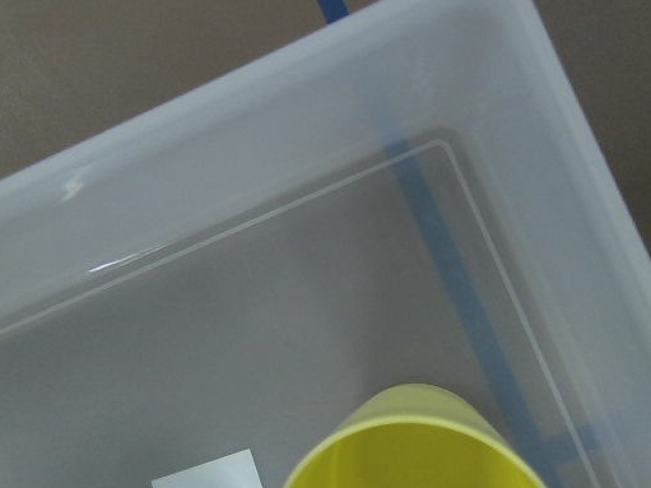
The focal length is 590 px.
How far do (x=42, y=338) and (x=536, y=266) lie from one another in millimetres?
205

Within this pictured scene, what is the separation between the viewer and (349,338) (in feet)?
0.78

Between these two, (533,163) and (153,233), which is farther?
(153,233)

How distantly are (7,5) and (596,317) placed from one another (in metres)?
0.28

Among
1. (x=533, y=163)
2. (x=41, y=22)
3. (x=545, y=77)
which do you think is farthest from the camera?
(x=41, y=22)

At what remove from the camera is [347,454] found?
0.731ft

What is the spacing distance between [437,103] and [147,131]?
0.355ft

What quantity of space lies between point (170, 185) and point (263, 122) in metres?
0.04

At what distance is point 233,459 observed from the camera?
0.24m

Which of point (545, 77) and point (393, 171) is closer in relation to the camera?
point (545, 77)

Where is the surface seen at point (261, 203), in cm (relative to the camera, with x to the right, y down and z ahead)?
(-2.6, -1.7, 24.1)

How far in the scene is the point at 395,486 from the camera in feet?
0.74

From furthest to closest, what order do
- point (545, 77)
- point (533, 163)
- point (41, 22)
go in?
1. point (41, 22)
2. point (533, 163)
3. point (545, 77)

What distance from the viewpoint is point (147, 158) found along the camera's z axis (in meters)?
0.17

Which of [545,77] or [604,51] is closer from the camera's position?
[545,77]

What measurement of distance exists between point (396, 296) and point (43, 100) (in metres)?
0.18

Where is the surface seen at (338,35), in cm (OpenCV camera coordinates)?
(0.3, -5.2, 14.6)

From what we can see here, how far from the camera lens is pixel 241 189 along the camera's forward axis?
0.23 m

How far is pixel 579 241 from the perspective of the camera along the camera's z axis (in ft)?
0.53

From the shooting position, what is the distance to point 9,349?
0.26 metres

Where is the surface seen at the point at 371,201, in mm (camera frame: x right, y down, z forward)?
(19, -17, 240)

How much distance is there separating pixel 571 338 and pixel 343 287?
3.42 inches

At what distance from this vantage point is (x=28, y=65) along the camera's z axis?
0.879 ft
